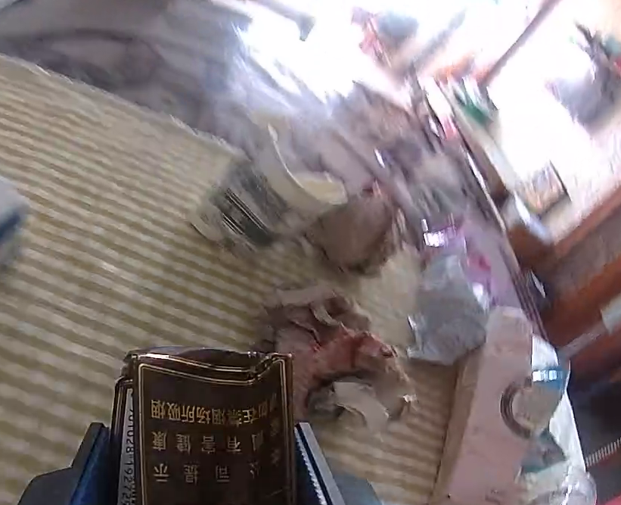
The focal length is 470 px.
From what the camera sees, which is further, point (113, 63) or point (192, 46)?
point (192, 46)

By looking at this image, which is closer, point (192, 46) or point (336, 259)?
point (336, 259)

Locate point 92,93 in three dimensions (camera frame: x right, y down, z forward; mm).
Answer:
(-153, -124, 305)

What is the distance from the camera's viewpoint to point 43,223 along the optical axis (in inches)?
8.17

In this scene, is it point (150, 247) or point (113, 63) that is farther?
point (113, 63)

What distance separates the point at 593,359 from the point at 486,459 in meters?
2.320

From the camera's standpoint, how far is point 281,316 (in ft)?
0.749

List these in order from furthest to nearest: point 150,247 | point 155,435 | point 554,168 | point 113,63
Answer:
point 554,168
point 113,63
point 150,247
point 155,435

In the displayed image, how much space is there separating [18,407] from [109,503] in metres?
0.090

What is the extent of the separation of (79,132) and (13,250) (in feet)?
0.395

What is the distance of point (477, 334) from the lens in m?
0.305

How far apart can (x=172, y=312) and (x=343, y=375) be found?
0.089 metres

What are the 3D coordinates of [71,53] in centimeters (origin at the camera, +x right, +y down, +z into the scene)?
(-18.8, -17.7, 33.2)

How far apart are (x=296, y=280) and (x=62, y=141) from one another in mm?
172

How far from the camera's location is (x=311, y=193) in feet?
0.730

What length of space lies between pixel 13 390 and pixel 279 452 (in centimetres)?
11.9

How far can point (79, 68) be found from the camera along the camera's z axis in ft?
1.050

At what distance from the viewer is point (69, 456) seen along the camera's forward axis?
5.76 inches

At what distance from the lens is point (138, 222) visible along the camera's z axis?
24.6cm

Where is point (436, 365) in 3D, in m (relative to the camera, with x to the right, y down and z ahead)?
(0.097, 0.079, 0.332)

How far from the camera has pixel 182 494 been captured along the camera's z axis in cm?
9.0

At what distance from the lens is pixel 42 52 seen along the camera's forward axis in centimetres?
31.2

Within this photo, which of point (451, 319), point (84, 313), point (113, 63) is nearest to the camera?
point (84, 313)
